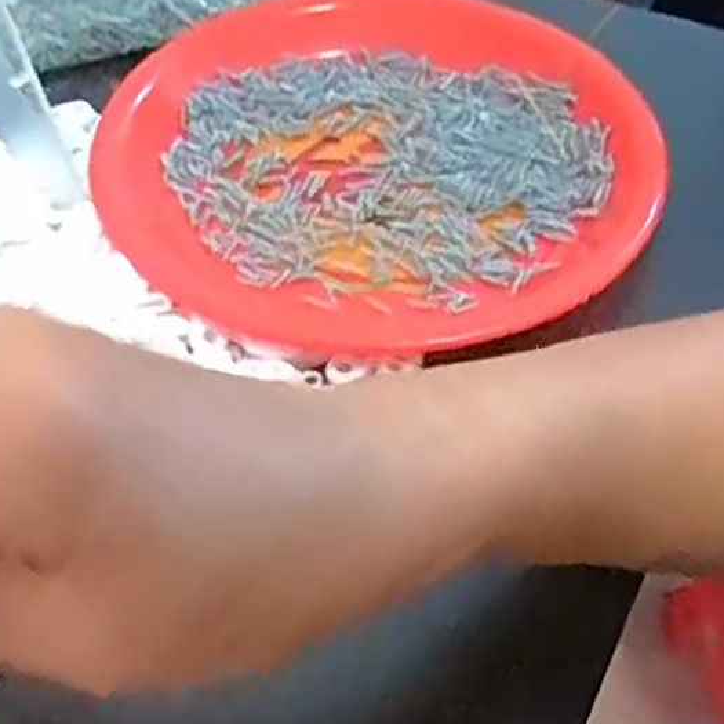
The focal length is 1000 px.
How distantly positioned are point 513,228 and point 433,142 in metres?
0.060

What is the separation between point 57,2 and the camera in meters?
0.496

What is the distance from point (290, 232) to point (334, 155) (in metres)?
0.053

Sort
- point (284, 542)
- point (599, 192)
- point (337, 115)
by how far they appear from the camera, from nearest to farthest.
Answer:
point (284, 542), point (599, 192), point (337, 115)

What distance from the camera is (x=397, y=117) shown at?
0.463m

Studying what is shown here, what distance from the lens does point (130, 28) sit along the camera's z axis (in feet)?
1.619

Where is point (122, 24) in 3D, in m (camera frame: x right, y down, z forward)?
(-0.115, -0.161, 0.493)

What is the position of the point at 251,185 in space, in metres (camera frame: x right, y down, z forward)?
(-0.047, -0.075, 0.434)

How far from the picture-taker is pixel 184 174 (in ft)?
1.429

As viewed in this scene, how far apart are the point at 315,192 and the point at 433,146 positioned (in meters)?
0.058

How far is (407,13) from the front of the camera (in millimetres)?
497

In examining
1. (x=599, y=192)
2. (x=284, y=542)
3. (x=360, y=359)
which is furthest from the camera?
(x=599, y=192)

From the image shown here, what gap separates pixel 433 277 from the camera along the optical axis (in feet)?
1.302

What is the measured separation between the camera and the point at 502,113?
1.506 ft

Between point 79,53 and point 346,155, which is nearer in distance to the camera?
point 346,155

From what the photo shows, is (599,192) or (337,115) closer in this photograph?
(599,192)

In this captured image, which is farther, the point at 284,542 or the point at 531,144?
the point at 531,144

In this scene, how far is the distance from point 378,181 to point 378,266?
0.050 m

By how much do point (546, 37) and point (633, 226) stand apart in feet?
0.392

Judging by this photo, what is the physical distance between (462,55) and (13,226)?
233 millimetres

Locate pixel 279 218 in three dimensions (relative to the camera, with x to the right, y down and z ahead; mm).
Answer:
(-34, -59, 418)

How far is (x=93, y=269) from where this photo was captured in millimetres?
379

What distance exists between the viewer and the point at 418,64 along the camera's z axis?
49.0 cm
